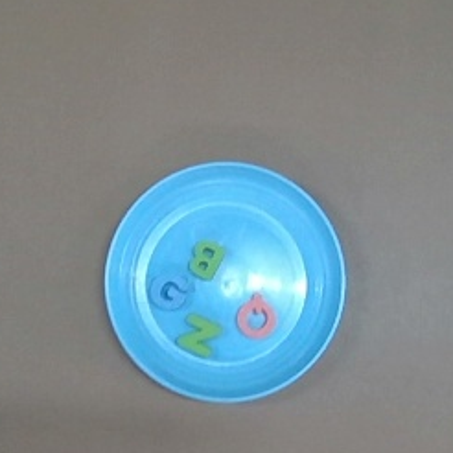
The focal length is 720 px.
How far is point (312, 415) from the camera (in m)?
0.61
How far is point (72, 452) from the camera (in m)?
0.61
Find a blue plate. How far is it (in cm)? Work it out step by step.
Position in the image: (223, 258)
Edges: (140, 366), (309, 197)
Apparent span = √((309 − 140)² + (366 − 197)²) = 239 px
Physical span ≈ 19.9 cm
Depth = focal length × physical span / apparent span = 720 × 19.9 / 239 = 59.9 cm
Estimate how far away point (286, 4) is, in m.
0.61
